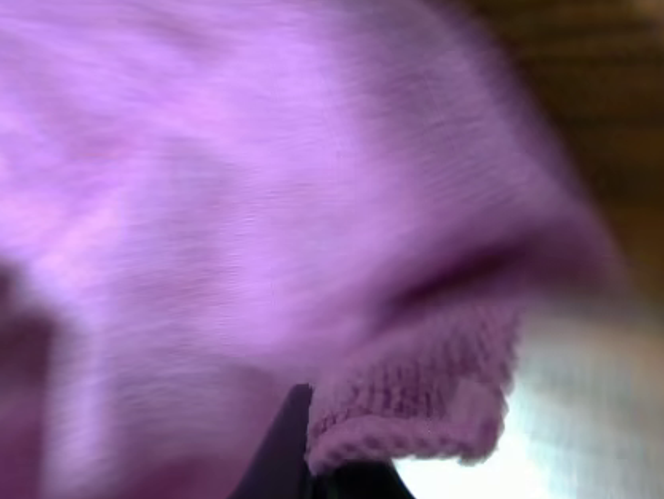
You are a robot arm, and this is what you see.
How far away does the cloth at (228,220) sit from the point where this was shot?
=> 16.6 cm
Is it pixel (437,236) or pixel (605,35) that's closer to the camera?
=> pixel (605,35)
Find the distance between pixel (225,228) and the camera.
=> 16.7 cm
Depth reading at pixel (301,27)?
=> 14.2 cm
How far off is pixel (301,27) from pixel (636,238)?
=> 9.9 cm
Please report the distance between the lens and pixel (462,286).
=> 13.1 cm
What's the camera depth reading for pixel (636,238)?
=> 11.1 cm
